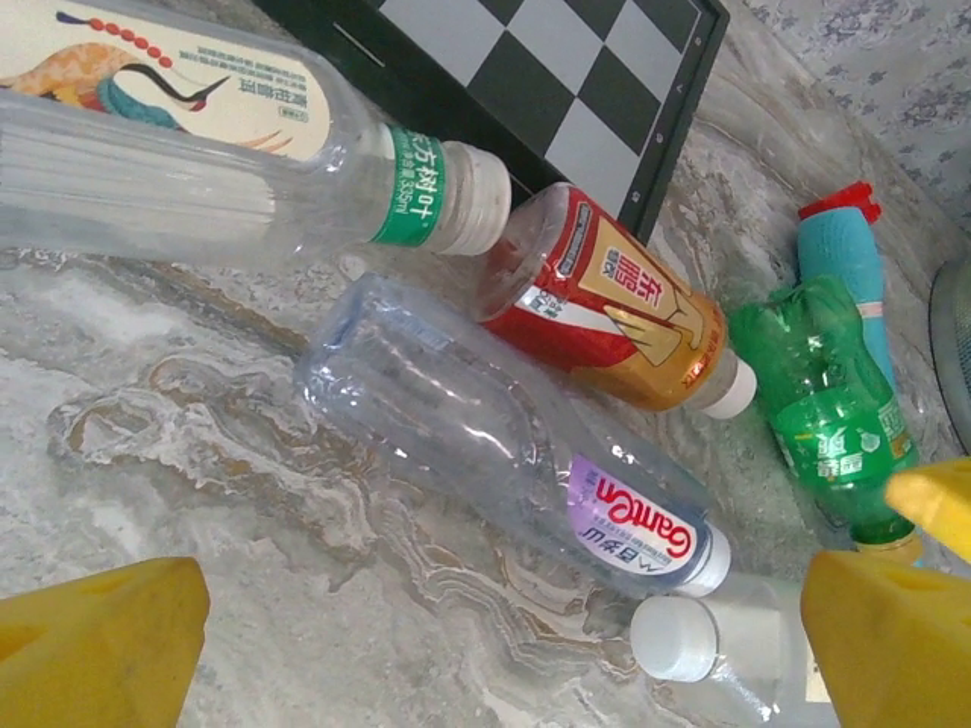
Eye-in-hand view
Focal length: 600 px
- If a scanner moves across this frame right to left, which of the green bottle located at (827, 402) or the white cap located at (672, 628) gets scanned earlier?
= the green bottle
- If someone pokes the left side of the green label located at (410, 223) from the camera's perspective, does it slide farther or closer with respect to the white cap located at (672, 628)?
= closer
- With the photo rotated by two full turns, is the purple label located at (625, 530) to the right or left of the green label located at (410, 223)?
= right
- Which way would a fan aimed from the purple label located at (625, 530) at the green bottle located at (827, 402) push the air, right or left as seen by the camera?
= right
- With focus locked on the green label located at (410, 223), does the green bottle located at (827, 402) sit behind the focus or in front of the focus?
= behind the focus
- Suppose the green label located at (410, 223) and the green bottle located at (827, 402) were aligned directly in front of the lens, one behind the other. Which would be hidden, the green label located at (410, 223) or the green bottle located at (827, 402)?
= the green bottle
